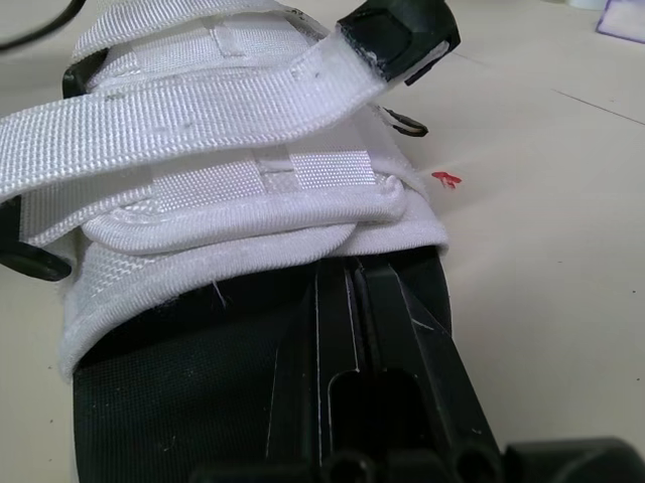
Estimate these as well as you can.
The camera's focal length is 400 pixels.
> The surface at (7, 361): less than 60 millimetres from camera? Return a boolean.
false
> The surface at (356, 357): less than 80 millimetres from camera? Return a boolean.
true
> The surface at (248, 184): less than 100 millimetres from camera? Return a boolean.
true
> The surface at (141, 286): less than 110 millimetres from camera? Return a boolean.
true
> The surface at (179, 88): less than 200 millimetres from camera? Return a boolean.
true
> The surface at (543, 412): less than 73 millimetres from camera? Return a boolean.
false
